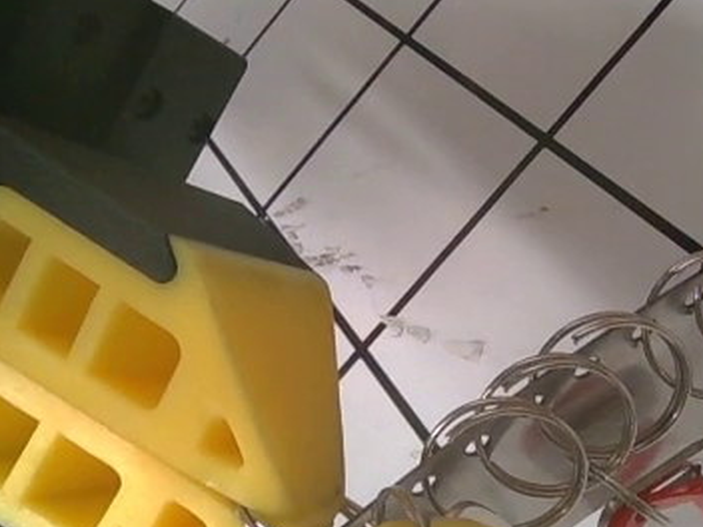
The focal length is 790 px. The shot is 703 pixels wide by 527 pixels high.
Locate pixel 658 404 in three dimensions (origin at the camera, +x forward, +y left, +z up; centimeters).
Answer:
(13.5, -5.4, -2.5)

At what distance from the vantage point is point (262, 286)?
106 mm

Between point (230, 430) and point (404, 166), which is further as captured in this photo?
point (404, 166)

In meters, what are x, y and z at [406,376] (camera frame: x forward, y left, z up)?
(0.273, -0.019, -0.039)

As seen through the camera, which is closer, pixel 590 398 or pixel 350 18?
pixel 590 398

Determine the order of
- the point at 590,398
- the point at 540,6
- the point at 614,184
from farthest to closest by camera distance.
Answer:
1. the point at 540,6
2. the point at 614,184
3. the point at 590,398

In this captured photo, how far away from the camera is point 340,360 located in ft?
0.974

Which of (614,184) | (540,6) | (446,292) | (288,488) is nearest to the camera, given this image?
(288,488)

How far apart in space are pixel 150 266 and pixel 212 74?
70mm

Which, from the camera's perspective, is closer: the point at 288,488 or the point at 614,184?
the point at 288,488

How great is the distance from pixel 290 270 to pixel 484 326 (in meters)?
0.156

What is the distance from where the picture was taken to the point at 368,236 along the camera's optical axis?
12.30 inches

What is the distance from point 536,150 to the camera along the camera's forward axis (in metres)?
0.275

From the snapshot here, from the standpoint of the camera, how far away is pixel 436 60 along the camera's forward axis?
1.071ft

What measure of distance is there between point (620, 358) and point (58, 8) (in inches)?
4.43

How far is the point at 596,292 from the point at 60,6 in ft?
0.553

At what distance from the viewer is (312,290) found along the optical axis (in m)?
0.117

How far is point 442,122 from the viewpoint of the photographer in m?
0.310

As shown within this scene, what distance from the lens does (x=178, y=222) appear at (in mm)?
107

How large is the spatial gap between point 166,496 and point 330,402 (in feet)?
0.083

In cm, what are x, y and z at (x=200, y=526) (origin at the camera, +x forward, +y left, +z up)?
(10.2, 1.9, -3.3)

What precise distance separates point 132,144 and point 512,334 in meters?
0.143

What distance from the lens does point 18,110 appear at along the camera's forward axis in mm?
137
